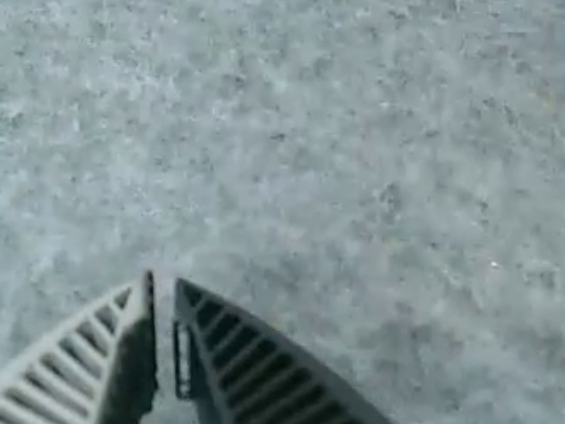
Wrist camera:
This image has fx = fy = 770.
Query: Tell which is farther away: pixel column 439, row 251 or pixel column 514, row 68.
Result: It would be pixel column 514, row 68.
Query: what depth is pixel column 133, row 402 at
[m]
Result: 0.113 m.
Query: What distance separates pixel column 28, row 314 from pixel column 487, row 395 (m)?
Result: The distance is about 0.118 m.
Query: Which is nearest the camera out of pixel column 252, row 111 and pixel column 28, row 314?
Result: Pixel column 28, row 314 is closer.
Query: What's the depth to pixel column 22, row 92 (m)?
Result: Its depth is about 0.203 m.
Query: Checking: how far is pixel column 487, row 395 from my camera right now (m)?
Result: Around 0.205 m.
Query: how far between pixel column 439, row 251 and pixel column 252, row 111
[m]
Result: Somewhere around 0.067 m.
